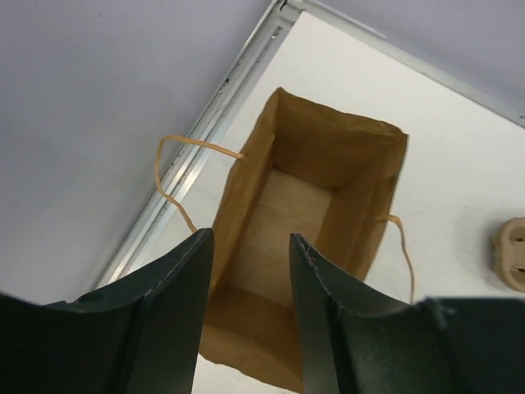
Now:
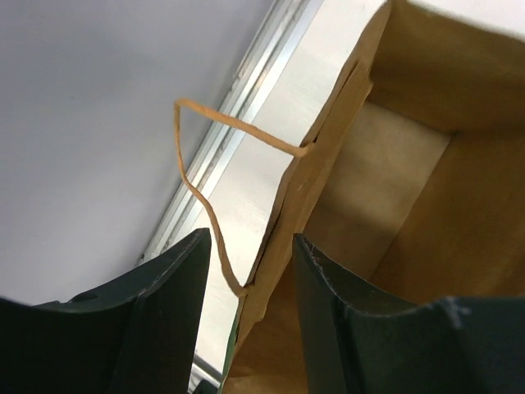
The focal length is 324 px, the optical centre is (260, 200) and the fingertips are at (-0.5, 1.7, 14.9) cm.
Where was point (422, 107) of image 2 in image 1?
[310, 167]
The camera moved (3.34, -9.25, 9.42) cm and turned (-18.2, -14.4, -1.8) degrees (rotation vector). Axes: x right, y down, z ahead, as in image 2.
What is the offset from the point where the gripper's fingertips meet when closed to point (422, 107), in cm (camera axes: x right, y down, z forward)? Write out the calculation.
Same point in image 1: (310, 167)
Lens distortion: small
With the camera's turn undone = (310, 167) rotated by (18.2, 14.4, 1.8) degrees = (412, 51)
Shift in y = 51 - 107 = -56 px
Pixels from centre = 51 - 200 = -149 px
Depth = (focal length * move down - pixels from centre * move ahead) / shift = (324 * (-9.25) - (-149) * 9.42) / (-56) = (-2997 - (-1403.58)) / (-56) = -1593.42 / (-56) = 28.5 cm
Right of the camera ~ 14.4 cm
Down from the camera ~ -8.3 cm
From the fingertips = (right, down, depth) - fingertips = (14.4, -8.3, 28.5) - (-0.5, 1.7, 14.9) = (14.9, -10.0, 13.6) cm
Between the fingers? no
